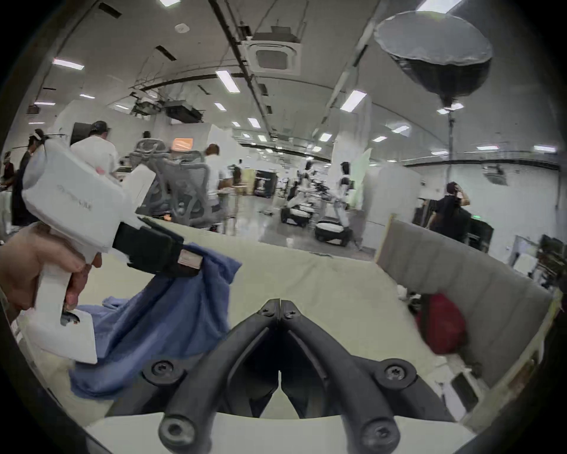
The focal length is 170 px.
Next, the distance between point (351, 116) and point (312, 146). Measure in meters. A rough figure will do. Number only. 2.7
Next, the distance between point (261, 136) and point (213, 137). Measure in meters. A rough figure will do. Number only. 2.4
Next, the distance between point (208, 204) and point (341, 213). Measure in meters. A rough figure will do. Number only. 2.3
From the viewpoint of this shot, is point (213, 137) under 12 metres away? yes
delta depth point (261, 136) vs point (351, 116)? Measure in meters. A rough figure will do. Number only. 2.4
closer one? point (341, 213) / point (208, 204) point (208, 204)
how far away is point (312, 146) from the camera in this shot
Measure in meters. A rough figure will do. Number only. 7.4
